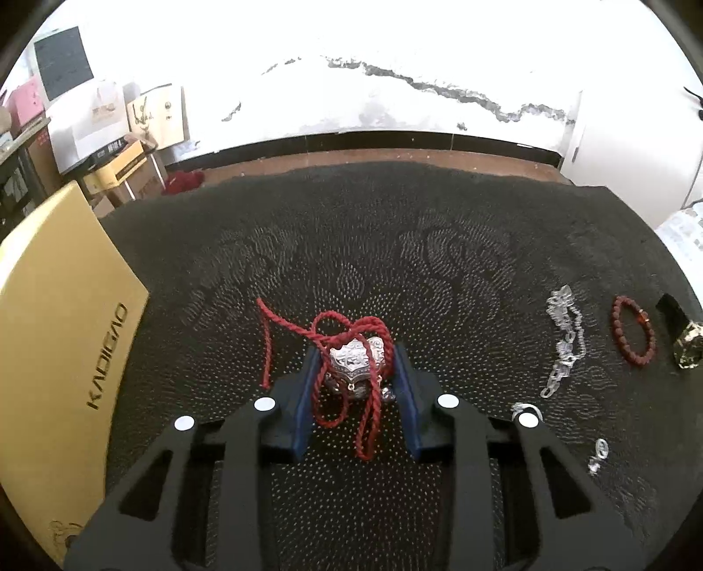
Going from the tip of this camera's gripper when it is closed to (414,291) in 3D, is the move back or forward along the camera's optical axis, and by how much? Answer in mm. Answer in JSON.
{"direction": "forward", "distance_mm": 34}

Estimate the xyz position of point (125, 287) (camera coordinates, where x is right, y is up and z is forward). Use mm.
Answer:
(-158, -2, 138)

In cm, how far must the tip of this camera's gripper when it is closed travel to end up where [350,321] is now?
2.6

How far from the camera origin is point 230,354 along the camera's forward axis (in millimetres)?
141

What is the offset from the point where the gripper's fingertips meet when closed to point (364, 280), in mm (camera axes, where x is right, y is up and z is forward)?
(8, 37, 41)

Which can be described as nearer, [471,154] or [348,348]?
[348,348]

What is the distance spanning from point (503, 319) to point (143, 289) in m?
0.253

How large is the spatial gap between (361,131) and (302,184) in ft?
4.018

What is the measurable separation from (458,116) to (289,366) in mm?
1531

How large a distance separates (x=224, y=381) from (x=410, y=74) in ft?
4.750

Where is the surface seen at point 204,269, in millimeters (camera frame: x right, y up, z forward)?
(-114, 12, 185)

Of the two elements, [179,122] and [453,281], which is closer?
[453,281]

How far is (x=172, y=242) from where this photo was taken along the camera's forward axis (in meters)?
0.210

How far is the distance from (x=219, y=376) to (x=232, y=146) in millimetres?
1508

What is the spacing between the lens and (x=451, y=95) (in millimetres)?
1084

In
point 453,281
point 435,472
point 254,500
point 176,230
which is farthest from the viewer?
point 176,230

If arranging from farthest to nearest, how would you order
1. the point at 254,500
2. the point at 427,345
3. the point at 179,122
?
the point at 179,122, the point at 427,345, the point at 254,500

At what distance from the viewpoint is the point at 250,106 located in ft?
3.596

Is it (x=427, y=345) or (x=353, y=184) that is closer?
(x=427, y=345)

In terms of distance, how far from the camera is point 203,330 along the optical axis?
0.151 meters

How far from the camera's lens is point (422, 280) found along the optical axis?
0.170 m

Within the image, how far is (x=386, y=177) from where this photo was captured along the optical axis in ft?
0.842

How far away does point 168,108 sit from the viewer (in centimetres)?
90.6

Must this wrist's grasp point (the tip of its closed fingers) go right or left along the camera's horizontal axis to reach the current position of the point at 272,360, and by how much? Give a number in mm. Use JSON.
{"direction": "left", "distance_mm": 43}

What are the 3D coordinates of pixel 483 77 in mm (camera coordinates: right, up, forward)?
(685, 1089, 975)

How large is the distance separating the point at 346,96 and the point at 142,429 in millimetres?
1433

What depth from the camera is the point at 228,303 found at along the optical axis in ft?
0.537
